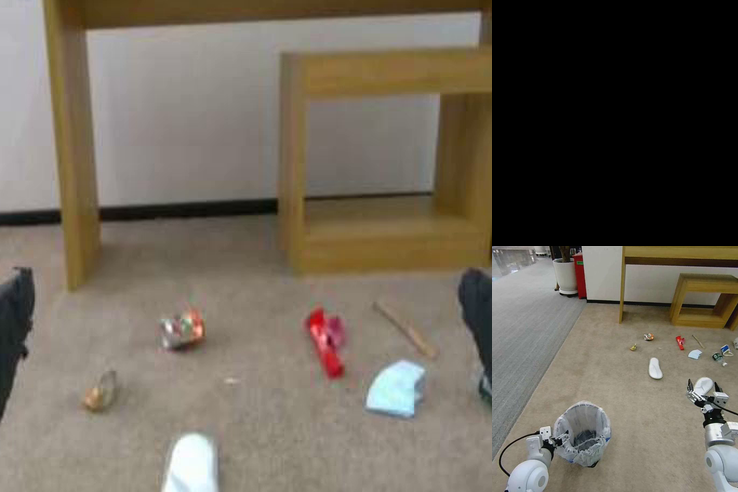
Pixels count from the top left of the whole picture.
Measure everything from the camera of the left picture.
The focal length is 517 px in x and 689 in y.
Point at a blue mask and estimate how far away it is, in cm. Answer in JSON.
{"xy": [397, 386], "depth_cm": 99.4}
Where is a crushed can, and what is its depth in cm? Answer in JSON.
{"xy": [183, 329], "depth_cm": 120.1}
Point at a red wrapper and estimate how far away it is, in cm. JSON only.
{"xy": [326, 341], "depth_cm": 115.7}
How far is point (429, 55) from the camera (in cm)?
142.7
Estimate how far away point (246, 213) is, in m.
2.125
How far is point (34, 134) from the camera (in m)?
2.031
